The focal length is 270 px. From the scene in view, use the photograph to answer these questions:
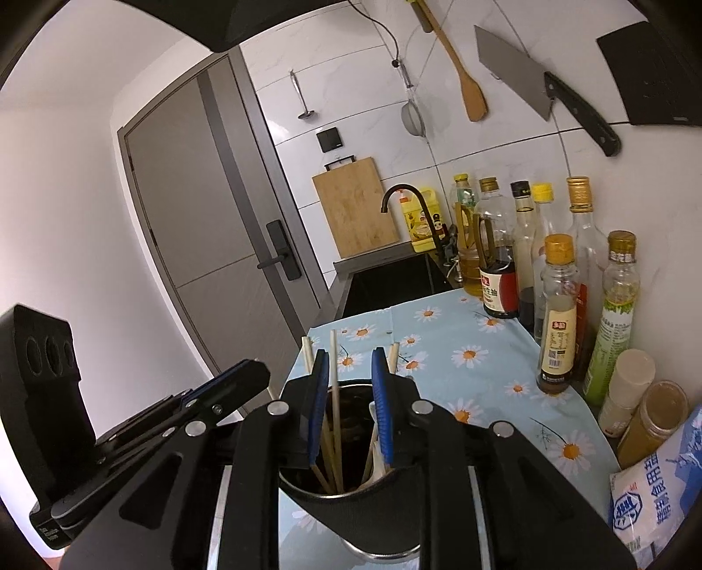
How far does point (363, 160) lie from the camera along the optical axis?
96.3 cm

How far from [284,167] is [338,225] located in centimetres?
34.1

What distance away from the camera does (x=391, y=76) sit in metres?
0.823

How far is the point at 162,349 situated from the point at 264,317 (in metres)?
0.655

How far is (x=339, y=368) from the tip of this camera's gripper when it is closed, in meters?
0.391

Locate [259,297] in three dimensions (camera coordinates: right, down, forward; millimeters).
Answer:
(-433, 35, 1277)

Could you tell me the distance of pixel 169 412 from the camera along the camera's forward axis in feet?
0.422

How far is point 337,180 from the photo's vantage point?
3.287 ft

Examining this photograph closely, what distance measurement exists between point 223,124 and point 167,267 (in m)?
0.820

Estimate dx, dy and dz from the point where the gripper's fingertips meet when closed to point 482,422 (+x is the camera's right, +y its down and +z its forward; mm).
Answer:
(166, 127, 146)

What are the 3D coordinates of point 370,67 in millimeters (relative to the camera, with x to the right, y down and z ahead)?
(91, -907, 813)

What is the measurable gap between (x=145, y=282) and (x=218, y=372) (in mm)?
709

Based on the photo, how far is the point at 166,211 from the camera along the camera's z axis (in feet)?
3.748

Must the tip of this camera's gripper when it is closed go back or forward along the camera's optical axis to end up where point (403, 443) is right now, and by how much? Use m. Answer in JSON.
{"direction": "back", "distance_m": 0.057}

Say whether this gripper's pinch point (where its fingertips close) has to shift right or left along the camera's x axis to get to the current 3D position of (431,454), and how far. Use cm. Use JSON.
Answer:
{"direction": "right", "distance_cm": 2.2}

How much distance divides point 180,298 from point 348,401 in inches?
58.46

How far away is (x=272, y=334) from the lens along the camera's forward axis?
1.352 meters

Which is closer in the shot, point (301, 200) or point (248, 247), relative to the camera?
point (301, 200)

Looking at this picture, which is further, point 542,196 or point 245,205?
point 245,205

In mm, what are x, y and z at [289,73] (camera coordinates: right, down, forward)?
(-248, -924, 847)

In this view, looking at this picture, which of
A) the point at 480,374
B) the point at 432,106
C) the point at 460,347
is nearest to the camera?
the point at 480,374

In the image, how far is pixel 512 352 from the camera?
361mm

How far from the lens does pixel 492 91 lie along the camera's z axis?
0.321m

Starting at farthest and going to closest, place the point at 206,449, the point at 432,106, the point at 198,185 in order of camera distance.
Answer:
the point at 198,185 → the point at 432,106 → the point at 206,449

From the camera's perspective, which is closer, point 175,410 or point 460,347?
point 175,410

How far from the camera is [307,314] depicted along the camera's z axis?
4.199ft

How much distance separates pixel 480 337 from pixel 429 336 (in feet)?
0.338
